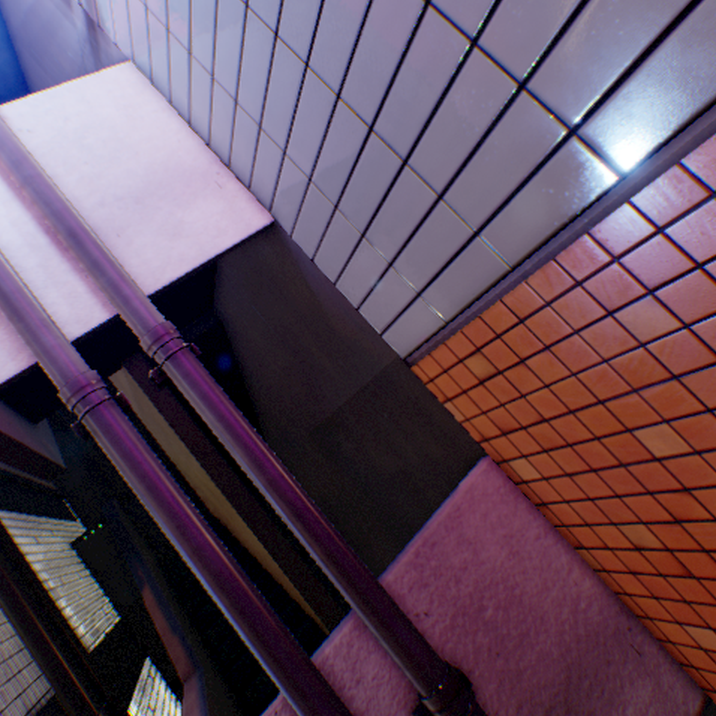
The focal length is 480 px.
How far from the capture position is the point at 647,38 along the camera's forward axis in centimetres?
160

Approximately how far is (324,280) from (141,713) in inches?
233

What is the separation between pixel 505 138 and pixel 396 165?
69 centimetres

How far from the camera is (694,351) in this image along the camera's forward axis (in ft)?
7.22

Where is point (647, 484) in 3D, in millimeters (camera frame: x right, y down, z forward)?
(1568, 675, 2879)

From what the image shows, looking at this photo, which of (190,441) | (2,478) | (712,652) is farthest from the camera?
(2,478)

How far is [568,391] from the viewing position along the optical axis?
2850 mm

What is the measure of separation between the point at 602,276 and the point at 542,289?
31 cm

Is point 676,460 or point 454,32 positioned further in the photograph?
point 676,460

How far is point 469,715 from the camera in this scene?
2.77m

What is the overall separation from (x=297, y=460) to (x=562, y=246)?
6.38 metres

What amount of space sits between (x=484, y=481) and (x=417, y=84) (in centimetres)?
274

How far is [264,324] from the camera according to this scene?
548 cm

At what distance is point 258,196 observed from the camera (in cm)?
389

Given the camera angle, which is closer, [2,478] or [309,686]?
[309,686]

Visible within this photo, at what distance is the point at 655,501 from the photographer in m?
2.92

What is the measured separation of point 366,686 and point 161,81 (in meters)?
4.77

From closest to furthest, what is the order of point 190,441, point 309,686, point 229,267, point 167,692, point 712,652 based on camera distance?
1. point 309,686
2. point 712,652
3. point 229,267
4. point 190,441
5. point 167,692

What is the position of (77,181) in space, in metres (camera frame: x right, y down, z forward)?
(-2.22, -1.39, 3.47)

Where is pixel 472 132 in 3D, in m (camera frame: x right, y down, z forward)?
(0.53, -1.06, 2.22)

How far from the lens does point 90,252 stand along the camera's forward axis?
2.89 meters

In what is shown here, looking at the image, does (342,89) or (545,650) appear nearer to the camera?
(342,89)

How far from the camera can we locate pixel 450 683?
9.09 feet
